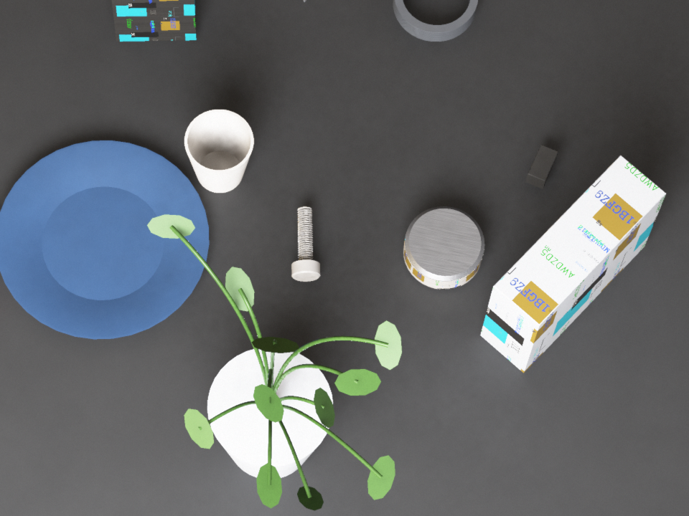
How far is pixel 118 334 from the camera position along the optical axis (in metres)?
2.68

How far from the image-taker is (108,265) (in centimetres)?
271.8

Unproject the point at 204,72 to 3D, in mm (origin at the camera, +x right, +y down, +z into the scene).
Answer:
(-153, -204, 2806)

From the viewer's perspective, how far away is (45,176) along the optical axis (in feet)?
8.99

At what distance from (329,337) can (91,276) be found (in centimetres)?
48.1

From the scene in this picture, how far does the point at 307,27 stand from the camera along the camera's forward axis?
9.282 ft

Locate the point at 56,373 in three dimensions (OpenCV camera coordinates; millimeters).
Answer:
(-302, 121, 2678)

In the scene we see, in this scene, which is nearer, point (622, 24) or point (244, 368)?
point (244, 368)

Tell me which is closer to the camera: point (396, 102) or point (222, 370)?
point (222, 370)

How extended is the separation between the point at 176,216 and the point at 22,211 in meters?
0.41

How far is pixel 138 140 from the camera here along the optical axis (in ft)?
9.10

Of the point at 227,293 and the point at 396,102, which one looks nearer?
the point at 227,293

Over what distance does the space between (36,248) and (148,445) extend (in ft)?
0.82

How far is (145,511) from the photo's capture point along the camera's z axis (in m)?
2.63

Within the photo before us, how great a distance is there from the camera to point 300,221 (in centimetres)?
272.7

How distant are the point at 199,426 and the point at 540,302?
37.1 cm

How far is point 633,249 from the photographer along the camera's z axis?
8.863 ft
